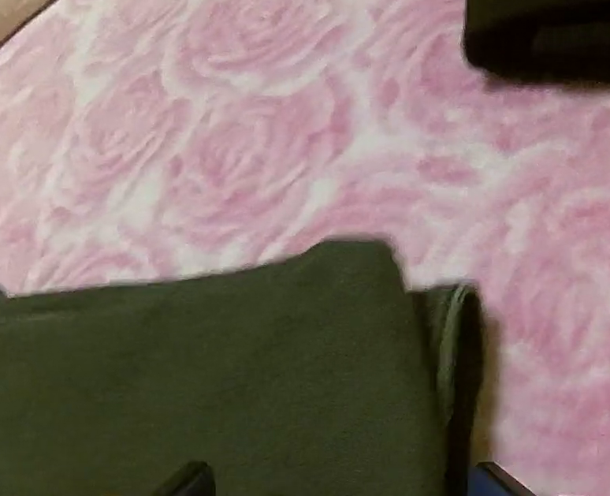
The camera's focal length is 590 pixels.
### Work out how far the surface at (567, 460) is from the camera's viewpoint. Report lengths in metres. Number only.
0.173

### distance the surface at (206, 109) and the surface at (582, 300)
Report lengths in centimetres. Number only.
25.3

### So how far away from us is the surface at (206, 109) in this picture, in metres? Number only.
0.359

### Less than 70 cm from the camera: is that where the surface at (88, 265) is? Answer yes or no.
Yes

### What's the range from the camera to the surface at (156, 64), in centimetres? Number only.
41.8

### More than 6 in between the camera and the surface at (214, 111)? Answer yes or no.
Yes

